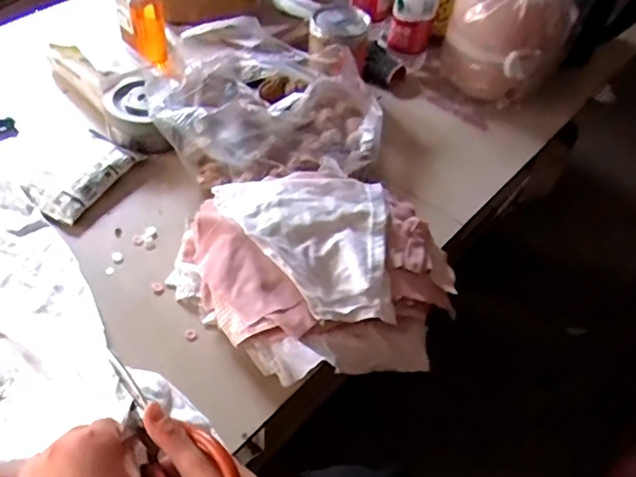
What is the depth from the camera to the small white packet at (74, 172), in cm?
72.8
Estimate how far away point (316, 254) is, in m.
0.605
